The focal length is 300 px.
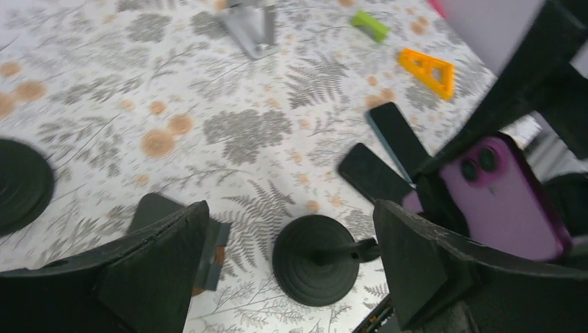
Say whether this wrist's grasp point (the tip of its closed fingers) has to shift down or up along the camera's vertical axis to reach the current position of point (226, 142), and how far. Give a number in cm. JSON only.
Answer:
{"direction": "up", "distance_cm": 5.7}

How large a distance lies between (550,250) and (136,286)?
182 millimetres

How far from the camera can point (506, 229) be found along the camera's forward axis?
0.17 metres

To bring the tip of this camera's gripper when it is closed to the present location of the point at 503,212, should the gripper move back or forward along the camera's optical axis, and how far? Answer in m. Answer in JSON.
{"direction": "forward", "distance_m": 0.020}

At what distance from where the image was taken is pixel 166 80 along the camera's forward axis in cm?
42.6

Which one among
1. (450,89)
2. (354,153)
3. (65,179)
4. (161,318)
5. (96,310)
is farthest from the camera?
(450,89)

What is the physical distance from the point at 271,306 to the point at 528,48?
0.34m

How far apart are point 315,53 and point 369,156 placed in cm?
21.7

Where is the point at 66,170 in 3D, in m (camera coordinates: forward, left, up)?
(0.340, 0.264, -0.001)

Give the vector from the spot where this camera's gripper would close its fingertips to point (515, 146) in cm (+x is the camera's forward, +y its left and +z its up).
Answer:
(0.9, -12.0, 3.1)

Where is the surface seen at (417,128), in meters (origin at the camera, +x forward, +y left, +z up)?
(0.546, -0.223, 0.075)

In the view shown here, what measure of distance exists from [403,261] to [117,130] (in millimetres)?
386

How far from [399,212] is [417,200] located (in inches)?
5.16

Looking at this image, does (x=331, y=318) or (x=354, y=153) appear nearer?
(x=331, y=318)

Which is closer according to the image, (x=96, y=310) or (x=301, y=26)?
(x=96, y=310)

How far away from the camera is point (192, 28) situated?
47.7 cm

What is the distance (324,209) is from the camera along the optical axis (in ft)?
1.39

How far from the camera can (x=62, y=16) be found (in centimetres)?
41.4

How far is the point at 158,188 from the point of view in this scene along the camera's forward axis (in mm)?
364

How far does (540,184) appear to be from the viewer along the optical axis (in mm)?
152

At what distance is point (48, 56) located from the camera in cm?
38.6

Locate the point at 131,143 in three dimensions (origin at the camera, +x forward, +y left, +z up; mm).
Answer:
(374, 207, 33)

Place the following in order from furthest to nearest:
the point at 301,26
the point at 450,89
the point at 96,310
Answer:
the point at 450,89 → the point at 301,26 → the point at 96,310

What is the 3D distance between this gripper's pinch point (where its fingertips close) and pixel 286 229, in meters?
0.24

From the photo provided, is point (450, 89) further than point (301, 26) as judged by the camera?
Yes

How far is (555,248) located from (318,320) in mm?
280

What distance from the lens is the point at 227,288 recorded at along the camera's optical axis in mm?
344
